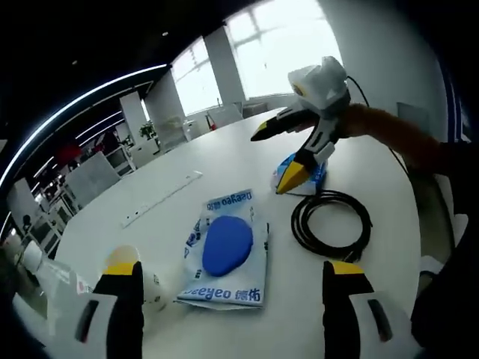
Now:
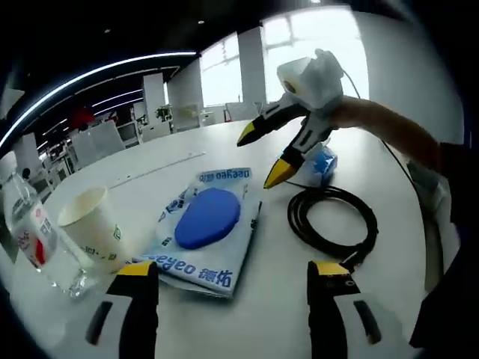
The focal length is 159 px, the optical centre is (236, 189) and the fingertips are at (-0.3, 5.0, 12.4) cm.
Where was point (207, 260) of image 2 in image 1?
[237, 283]
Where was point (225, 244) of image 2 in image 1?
[248, 266]
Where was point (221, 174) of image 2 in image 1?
[227, 200]
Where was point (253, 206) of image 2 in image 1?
[262, 229]
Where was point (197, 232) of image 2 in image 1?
[223, 260]
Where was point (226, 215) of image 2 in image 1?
[242, 239]
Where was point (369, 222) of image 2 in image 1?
[363, 218]
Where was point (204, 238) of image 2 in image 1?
[231, 265]
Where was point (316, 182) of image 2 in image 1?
[313, 189]
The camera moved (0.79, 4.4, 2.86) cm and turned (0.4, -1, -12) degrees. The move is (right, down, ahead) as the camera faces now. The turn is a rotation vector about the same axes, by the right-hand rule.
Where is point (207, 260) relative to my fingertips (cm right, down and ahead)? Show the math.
In image 1: (237, 283)
Lens distortion: too large to triangulate
Depth ≈ 13.5 cm
Right of the camera ≈ -2.7 cm
Down from the camera ≈ 6.6 cm
From the fingertips = (right, down, depth) - fingertips = (-2.7, 6.6, 13.5) - (-0.3, 5.0, 12.4) = (-2.4, 1.6, 1.1) cm
Would closing now pinch that exact spot? maybe
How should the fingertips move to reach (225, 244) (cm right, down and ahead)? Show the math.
In image 1: (248, 266)
Lens distortion: too large to triangulate
Depth ≈ 15.1 cm
Right of the camera ≈ -1.1 cm
Down from the camera ≈ 5.5 cm
From the fingertips = (right, down, depth) - fingertips = (-1.1, 5.5, 15.1) - (-0.3, 5.0, 12.4) = (-0.8, 0.5, 2.7) cm
Would closing now pinch that exact spot? no
